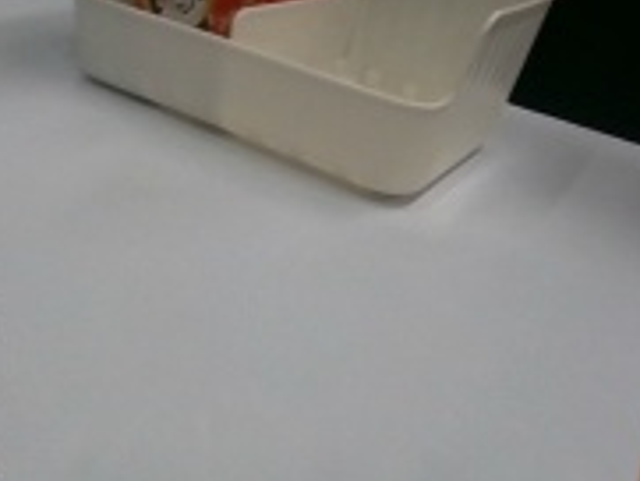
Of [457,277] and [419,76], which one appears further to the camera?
[419,76]

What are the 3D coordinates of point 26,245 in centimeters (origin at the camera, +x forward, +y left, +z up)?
(28.5, 11.1, -0.2)

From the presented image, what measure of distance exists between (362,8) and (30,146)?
8.53 inches

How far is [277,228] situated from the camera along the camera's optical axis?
333 mm

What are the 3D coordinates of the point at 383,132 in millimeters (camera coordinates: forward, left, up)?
(351, -28, 48)

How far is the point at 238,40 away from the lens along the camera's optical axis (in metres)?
0.387

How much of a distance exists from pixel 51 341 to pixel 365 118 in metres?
0.175

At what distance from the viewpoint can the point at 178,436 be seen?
0.217 meters

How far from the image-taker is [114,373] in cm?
23.5

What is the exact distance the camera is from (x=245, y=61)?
0.367 meters

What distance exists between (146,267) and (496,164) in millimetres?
233

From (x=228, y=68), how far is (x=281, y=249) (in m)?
0.107

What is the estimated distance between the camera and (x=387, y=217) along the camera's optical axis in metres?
0.361

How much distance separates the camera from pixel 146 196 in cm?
33.5

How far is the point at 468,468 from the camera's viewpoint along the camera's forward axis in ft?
0.757

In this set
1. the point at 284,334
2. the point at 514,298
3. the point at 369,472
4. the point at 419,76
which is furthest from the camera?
the point at 419,76

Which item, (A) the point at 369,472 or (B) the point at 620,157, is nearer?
(A) the point at 369,472

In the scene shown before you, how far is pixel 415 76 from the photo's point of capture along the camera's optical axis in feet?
1.529

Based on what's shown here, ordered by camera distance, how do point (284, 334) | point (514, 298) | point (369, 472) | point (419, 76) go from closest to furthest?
point (369, 472) → point (284, 334) → point (514, 298) → point (419, 76)

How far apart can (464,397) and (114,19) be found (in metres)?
0.266

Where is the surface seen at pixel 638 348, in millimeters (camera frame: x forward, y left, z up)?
(306, -124, -43)

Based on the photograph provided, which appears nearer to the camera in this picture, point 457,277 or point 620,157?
point 457,277

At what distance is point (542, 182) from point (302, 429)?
0.255 meters
